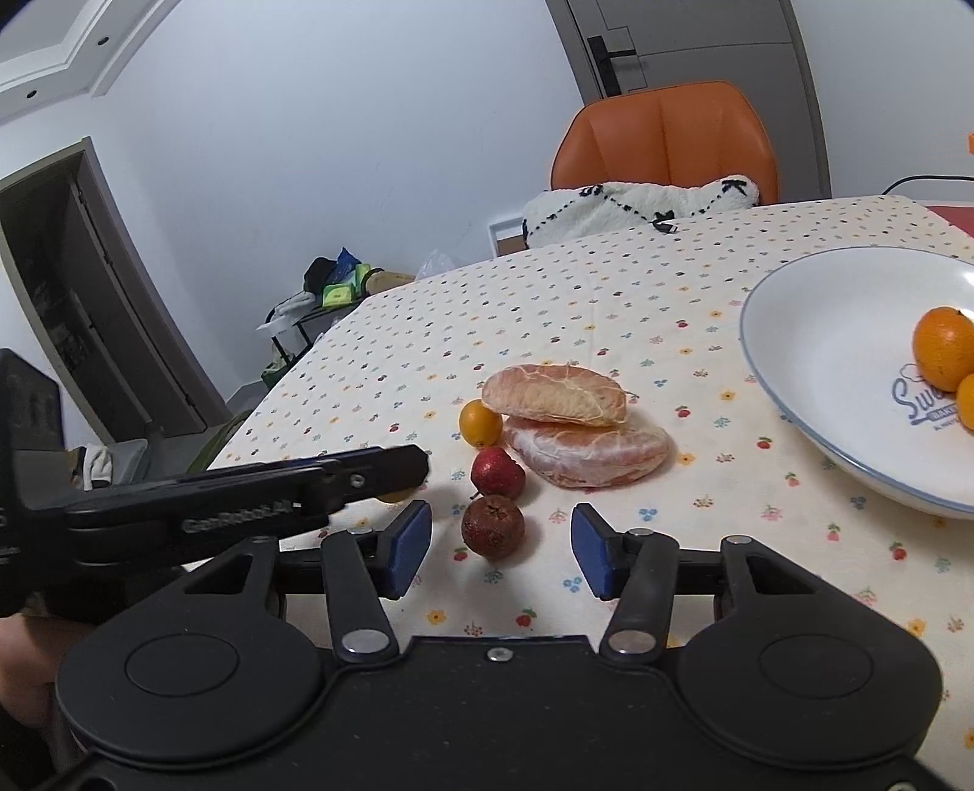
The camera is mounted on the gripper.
Operator: Of the white plate and the brown fruit @ x=492, y=528, which lies nearer to the camera?
A) the white plate
B) the brown fruit
Robot: B
Operator: What would you say the width of the brown fruit @ x=492, y=528 is in m?
Robot: 0.025 meters
Operator: What is the depth value of the small orange @ x=481, y=426?
A) 0.469 meters
B) 0.234 meters
Robot: B
Operator: Estimate, in the real 3D scene, the distance from the red fruit @ x=495, y=473 to the brown fruit @ x=492, y=528. Use m.
Robot: 0.031 meters
